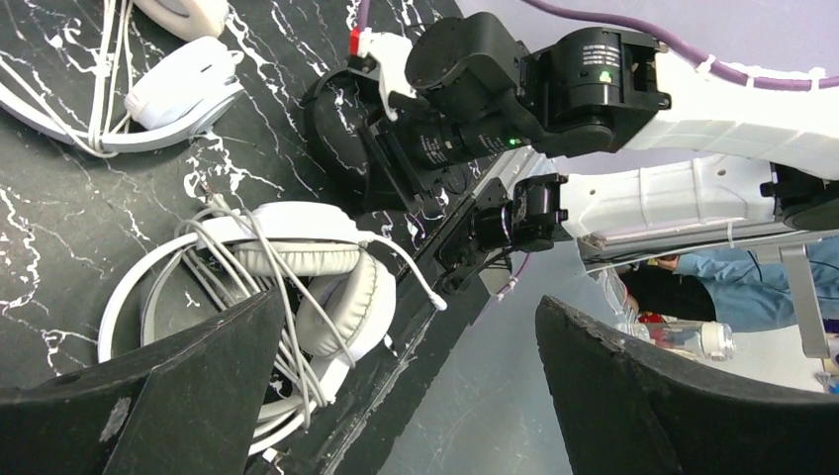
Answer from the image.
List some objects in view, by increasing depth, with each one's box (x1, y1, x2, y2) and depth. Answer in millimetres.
- white headphones: [0, 37, 243, 153], 303 mm
- white headphones: [98, 202, 446, 454], 346 mm
- clear plastic bottle: [636, 321, 736, 361], 766 mm

